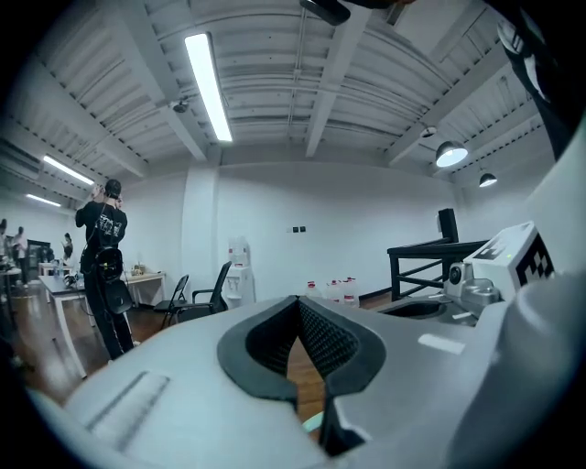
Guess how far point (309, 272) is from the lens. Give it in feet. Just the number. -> 6.8
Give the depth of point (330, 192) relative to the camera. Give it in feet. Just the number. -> 7.4
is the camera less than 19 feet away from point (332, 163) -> Yep.
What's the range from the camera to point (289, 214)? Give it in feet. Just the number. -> 7.1
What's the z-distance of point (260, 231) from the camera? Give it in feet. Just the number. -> 6.8
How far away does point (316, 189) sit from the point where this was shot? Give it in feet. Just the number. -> 7.4
